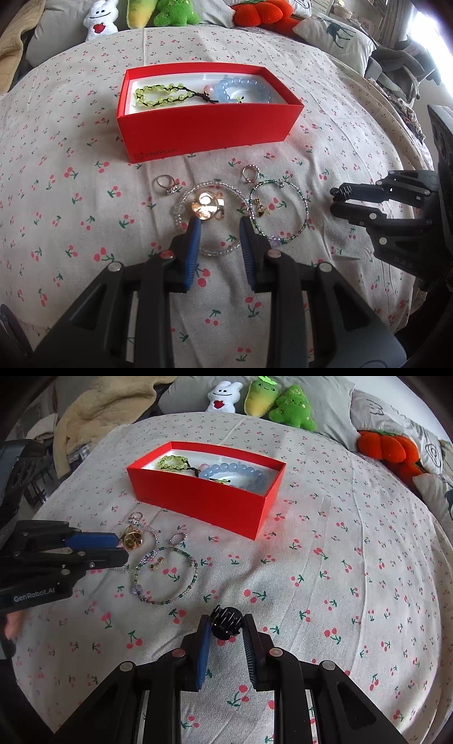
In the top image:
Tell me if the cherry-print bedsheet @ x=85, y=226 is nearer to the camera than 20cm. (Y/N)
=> Y
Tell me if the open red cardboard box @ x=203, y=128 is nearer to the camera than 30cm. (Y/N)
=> Y
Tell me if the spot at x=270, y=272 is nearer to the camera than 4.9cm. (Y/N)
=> N
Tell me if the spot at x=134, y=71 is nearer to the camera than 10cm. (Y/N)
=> N
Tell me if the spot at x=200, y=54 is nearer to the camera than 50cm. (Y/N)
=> Y
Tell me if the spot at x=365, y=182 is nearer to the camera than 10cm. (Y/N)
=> N
